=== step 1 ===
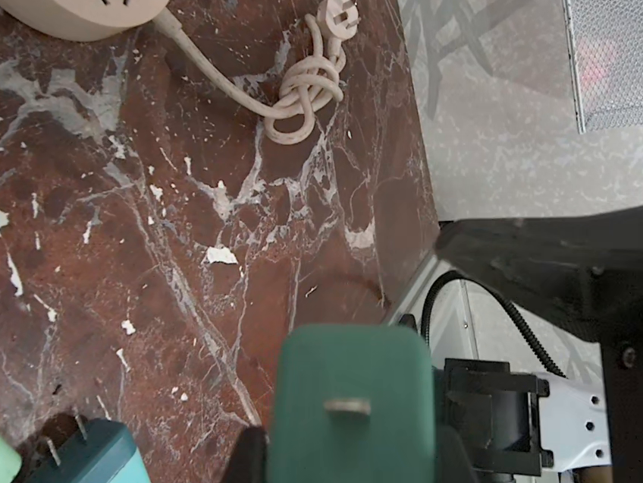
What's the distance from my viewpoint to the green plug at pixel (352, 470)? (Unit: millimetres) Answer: About 82 mm.
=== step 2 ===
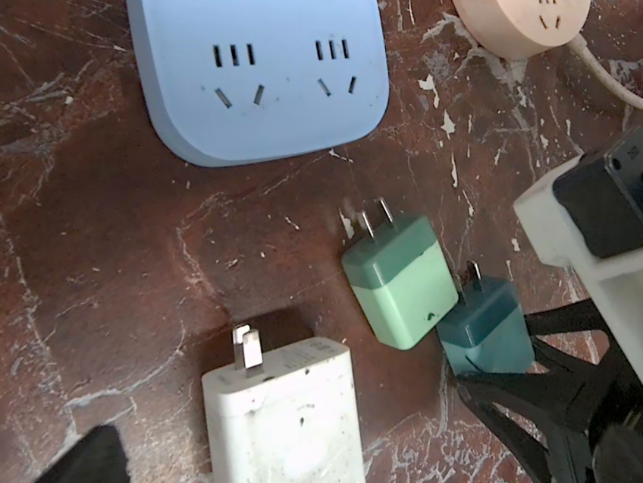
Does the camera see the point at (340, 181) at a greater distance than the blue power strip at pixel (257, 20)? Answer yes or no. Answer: Yes.
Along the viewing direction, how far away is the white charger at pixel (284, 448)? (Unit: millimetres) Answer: About 199 mm.
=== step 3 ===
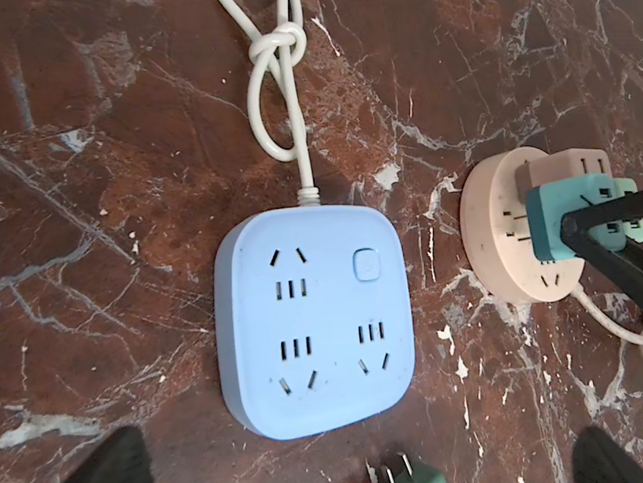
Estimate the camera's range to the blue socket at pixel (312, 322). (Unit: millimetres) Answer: About 251 mm.
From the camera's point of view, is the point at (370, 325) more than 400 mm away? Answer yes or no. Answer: No.
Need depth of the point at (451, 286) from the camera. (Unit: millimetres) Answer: About 335 mm.
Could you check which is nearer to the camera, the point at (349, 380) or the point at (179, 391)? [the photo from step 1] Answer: The point at (349, 380).
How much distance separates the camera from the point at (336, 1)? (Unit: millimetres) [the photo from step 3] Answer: About 316 mm.
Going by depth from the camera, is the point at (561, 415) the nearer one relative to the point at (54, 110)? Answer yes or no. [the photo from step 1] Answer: No.
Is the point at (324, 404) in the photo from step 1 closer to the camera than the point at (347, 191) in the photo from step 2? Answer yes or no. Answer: Yes.
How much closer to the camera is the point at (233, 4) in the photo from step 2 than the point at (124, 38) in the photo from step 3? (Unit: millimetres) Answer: 70 mm.
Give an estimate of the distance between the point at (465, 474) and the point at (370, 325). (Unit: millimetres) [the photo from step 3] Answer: About 124 mm.
